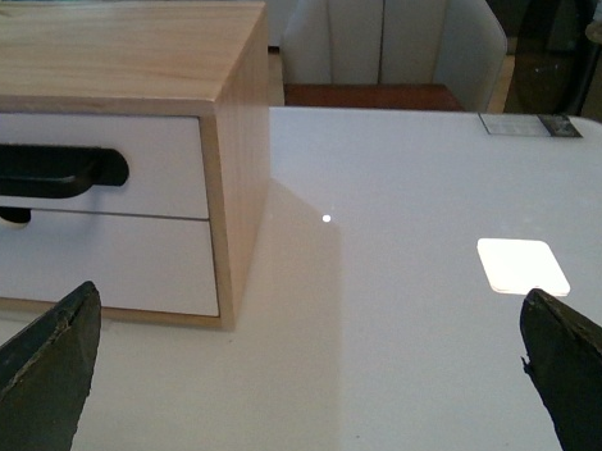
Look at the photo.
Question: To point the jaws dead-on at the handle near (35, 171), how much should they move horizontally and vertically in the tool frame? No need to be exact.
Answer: 162 mm to the left, 88 mm down

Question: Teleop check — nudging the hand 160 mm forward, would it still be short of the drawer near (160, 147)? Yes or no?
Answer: Yes

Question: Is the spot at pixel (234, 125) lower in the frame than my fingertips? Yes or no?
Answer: No

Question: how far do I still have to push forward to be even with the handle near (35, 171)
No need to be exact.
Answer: Around 219 mm

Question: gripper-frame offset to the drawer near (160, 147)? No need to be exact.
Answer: 80 mm to the left, 77 mm down, 232 mm forward

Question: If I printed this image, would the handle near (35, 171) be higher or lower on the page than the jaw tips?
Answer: Higher

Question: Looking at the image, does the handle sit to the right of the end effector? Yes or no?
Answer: No

